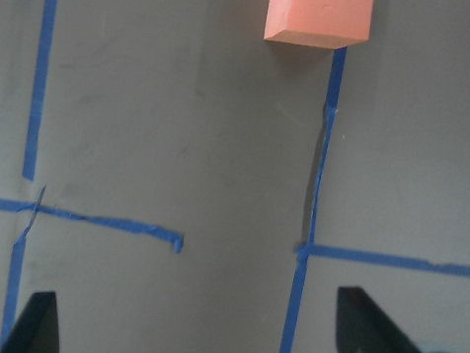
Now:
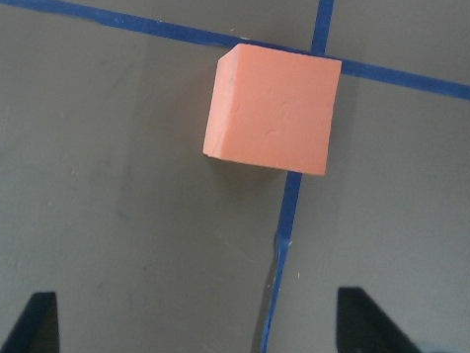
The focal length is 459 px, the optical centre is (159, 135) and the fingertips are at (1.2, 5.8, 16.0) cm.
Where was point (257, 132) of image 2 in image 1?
[315, 8]
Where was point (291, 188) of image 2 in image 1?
[337, 65]
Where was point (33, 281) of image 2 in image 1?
[131, 147]
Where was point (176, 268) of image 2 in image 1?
[244, 134]
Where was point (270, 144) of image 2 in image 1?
[324, 17]
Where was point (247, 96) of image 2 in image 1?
out of view
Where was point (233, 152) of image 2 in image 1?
[296, 25]
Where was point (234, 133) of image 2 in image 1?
[296, 10]
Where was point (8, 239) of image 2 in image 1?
[110, 115]
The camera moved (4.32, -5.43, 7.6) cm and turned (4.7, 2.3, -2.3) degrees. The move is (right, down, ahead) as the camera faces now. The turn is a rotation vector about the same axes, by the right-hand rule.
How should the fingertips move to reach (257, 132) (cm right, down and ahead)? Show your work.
In image 1: (315, 8)
Lens distortion: small
Without the rotation = (315, 8) rotated by (-4.7, -2.3, 2.3) degrees = (296, 55)
Parallax in y = 55 − 132 = -77 px
Pixels from centre = 55 − 135 = -80 px
Depth = (focal length × move down − pixels from centre × move ahead) / parallax = (459 × (-5.43) − (-80) × 7.6) / (-77) = (-2492.37 − (-608)) / (-77) = -1884.37 / (-77) = 24.5 cm
Right of the camera = (x − centre x) × depth / focal length = (257 − 159) × 24.5 / 459 = 5.2 cm
Down from the camera = (y − centre y) × depth / focal length = (132 − 135) × 24.5 / 459 = -0.2 cm
Offset = (right, down, depth) − fingertips = (5.2, -0.2, 24.5) − (1.2, 5.8, 16.0) = (4.0, -6.0, 8.5) cm
Between the fingers? no
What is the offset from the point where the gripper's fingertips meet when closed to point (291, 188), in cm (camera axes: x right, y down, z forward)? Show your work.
In image 1: (337, 65)
Lens distortion: small
Without the rotation = (337, 65) rotated by (-4.7, -2.3, 2.3) degrees = (317, 111)
Parallax in y = 111 − 188 = -77 px
Pixels from centre = 111 − 135 = -24 px
Depth = (focal length × move down − pixels from centre × move ahead) / parallax = (459 × (-5.43) − (-24) × 7.6) / (-77) = (-2492.37 − (-182.4)) / (-77) = -2309.97 / (-77) = 30.0 cm
Right of the camera = (x − centre x) × depth / focal length = (291 − 159) × 30.0 / 459 = 8.6 cm
Down from the camera = (y − centre y) × depth / focal length = (188 − 135) × 30.0 / 459 = 3.5 cm
Offset = (right, down, depth) − fingertips = (8.6, 3.5, 30.0) − (1.2, 5.8, 16.0) = (7.4, -2.3, 14.0) cm
Between the fingers? no
